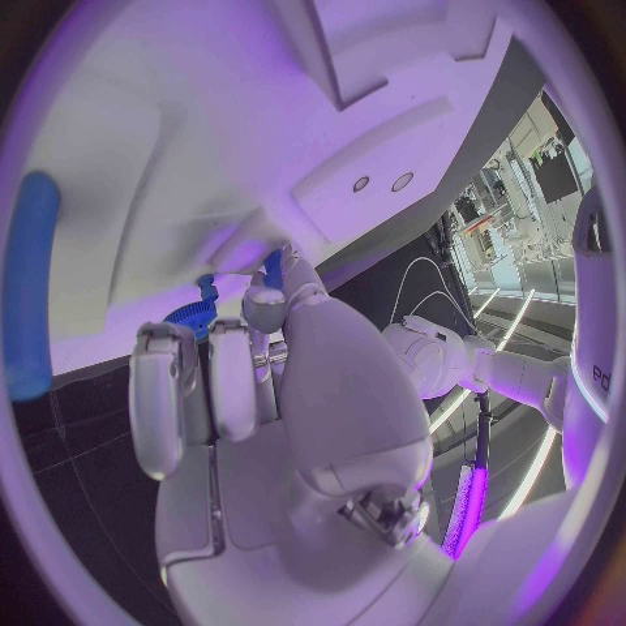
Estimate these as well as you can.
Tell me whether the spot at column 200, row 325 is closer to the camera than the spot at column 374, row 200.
No
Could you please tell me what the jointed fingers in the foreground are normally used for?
They are normally used for gripping and handling objects.
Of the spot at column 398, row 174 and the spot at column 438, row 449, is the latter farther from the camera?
Yes
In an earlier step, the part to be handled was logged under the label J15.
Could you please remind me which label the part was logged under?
Label J15.
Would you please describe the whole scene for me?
A pale robotic hand with jointed fingers fills the foreground, reaching towards a large white panel with blue parts on it. Another robot arm is visible on the right, with bright strips of light and a cluttered background behind it. Purple light tints much of the scene.
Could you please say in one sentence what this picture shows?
It shows a wide-angle view of a robotic hand near a white panel with blue parts, under purple-tinted light.
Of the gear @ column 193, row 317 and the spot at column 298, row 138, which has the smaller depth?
The spot at column 298, row 138
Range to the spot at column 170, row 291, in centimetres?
About 11.1cm
